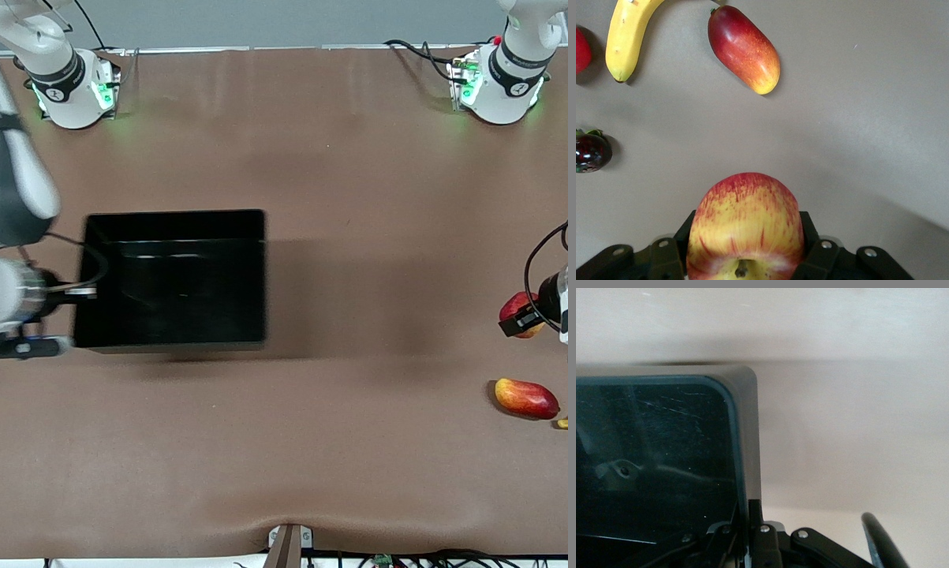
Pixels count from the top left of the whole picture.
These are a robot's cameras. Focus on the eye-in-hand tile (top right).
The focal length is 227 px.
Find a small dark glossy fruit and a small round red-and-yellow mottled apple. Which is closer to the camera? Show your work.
Small dark glossy fruit: at (591, 151), depth: about 31.8 cm
Small round red-and-yellow mottled apple: at (746, 228), depth: about 10.8 cm
Depths: 10.8 < 31.8
Closer to the camera: small round red-and-yellow mottled apple
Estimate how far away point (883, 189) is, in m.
0.39
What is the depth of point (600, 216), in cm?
39.1
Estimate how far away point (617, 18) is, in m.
0.28
